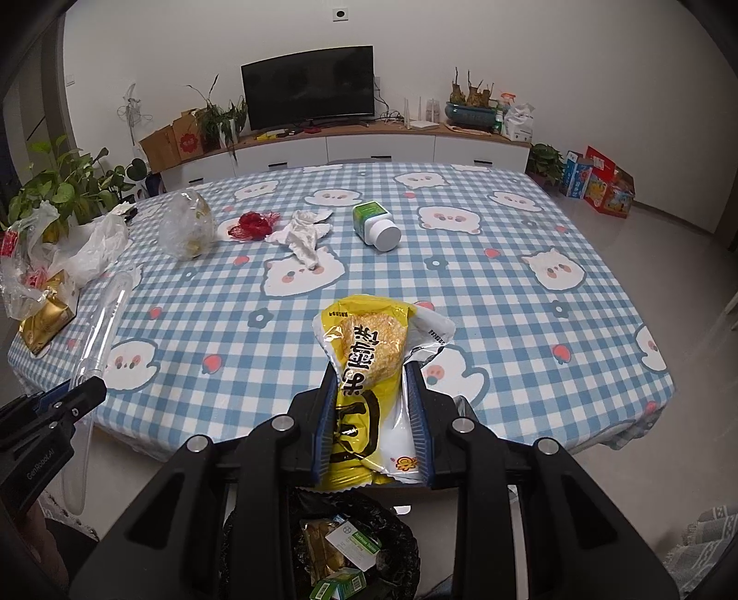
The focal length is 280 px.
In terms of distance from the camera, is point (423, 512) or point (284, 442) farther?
point (423, 512)

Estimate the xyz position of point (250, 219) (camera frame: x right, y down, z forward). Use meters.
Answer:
(-0.190, -0.123, 0.389)

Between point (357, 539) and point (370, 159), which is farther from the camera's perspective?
point (370, 159)

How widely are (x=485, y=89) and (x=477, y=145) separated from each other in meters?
0.394

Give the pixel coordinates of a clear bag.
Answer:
(187, 226)

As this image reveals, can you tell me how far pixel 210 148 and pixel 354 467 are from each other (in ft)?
6.005

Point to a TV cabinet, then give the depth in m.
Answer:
(342, 143), 1.326 m

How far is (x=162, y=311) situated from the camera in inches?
11.70

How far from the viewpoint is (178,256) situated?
1.160 ft

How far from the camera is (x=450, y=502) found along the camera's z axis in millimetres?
509

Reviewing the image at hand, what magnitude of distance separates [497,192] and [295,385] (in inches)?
19.63

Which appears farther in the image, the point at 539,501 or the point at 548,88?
the point at 548,88

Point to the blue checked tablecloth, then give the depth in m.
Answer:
[485,296], 0.307 m

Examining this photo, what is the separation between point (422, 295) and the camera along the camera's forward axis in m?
0.309

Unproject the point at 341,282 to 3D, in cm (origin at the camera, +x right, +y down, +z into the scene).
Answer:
(-4.1, -2.1, 32.6)

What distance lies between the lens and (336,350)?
114mm

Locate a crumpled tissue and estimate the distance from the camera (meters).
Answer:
[302, 236], 0.345 meters

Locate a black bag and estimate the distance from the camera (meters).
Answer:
(397, 540), 0.279 meters

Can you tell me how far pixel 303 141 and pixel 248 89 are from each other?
49.8cm

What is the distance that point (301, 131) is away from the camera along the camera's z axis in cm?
131.9

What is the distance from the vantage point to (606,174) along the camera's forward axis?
1324mm

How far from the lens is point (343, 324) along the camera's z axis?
122 millimetres
